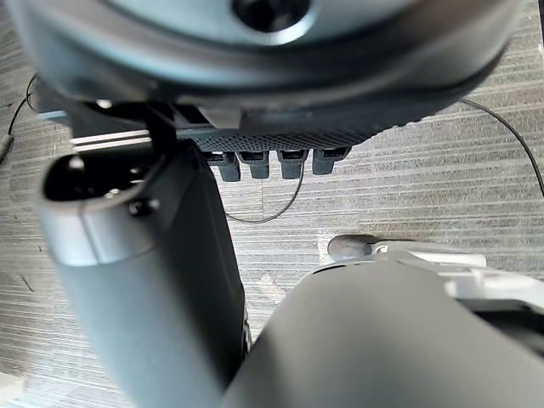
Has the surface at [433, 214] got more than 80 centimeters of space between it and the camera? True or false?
False.
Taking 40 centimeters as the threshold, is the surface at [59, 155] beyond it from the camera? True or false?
True.
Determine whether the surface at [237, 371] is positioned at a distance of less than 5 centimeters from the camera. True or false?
False.
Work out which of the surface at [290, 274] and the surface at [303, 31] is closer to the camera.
surface at [303, 31]
